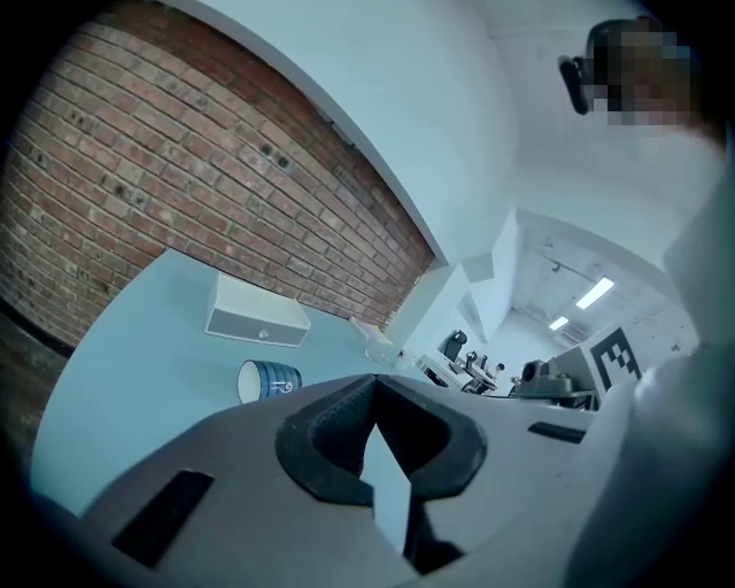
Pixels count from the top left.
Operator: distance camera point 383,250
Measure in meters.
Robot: Approx. 0.914 m.
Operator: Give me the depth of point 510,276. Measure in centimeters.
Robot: Approx. 260.5 cm.
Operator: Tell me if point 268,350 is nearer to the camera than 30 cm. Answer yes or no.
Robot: No.
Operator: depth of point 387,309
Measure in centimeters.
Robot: Approx. 116.5 cm.
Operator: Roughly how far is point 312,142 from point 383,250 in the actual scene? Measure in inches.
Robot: Approx. 23.4 in.
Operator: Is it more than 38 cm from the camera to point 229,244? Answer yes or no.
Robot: Yes.
